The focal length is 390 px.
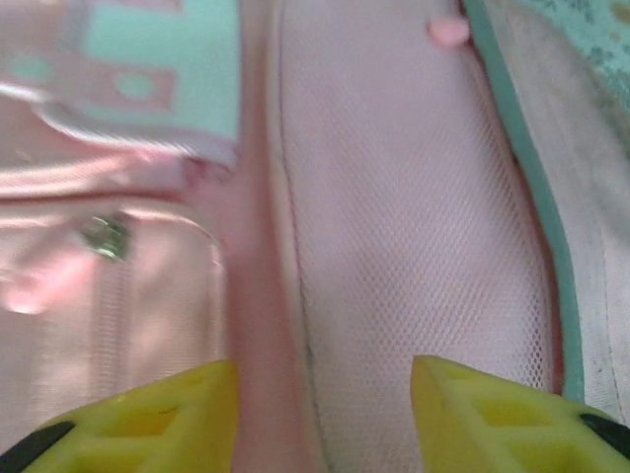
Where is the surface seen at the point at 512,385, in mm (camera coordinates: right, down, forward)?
(38, 29, 73)

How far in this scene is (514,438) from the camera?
5.8 cm

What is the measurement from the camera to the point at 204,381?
0.079m

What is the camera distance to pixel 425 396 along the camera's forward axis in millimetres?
82

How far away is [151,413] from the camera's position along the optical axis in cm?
7.3

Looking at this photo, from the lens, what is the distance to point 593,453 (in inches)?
2.13

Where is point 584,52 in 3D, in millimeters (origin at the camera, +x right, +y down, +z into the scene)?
(282, -192, 396)

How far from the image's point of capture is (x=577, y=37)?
1.330ft

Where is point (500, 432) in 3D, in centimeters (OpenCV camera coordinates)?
(2.9, 3.1, 6.0)

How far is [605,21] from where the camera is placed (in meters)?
0.429

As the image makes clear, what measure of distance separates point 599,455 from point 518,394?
0.056ft

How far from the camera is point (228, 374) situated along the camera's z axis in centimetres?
8.7

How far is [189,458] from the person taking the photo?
0.206 ft
